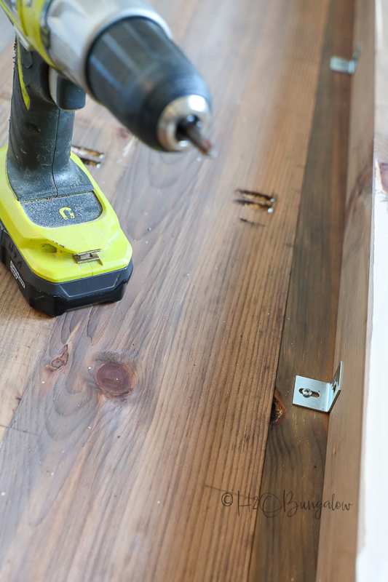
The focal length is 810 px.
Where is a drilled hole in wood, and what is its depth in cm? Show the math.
Location: (255, 200)
Edges: (236, 193), (273, 205)
Apparent size = sqrt((273 - 236)^2 + (205 - 193)^2) = 39 px
Actual size: about 3.0 cm
Distance = focal length * actual size / apparent size = 810 * 3.0 / 39 = 62.3 cm
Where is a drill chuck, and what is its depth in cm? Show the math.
Location: (148, 83)
Edges: (104, 30), (191, 141)
Apparent size = sqrt((191 - 104)^2 + (141 - 30)^2) = 141 px
Actual size: about 6.6 cm
Distance = focal length * actual size / apparent size = 810 * 6.6 / 141 = 37.9 cm
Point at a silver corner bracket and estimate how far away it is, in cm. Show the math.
Location: (317, 391)
Edges: (293, 400), (341, 383)
Apparent size = sqrt((341 - 293)^2 + (400 - 383)^2) = 51 px
Actual size: about 3.3 cm
Distance = focal length * actual size / apparent size = 810 * 3.3 / 51 = 52.4 cm
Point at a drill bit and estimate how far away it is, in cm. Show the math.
Location: (196, 136)
Edges: (182, 121), (214, 157)
Apparent size = sqrt((214 - 182)^2 + (157 - 121)^2) = 48 px
Actual size: about 2.2 cm
Distance = focal length * actual size / apparent size = 810 * 2.2 / 48 = 37.1 cm
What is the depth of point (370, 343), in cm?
45.7
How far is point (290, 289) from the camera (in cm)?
56.6
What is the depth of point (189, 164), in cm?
63.6
